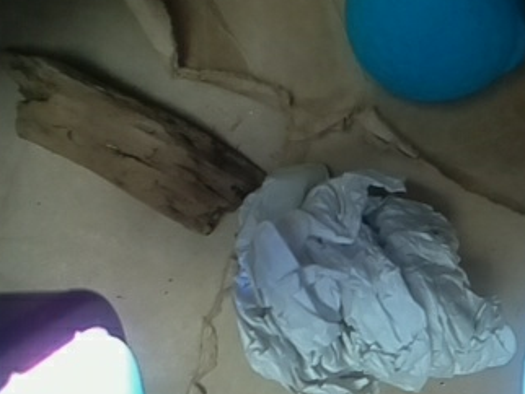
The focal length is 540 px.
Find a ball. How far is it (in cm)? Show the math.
Location: (436, 25)
Opposite edges: (345, 22), (523, 1)
Span in pixels = √((523 - 345)² + (22 - 1)²) = 179 px
Physical span ≈ 3.9 cm
Distance = focal length · physical span / span in pixels = 540 · 3.9 / 179 = 11.8 cm
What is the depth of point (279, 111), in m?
0.135
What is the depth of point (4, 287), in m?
0.133
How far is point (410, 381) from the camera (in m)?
0.108
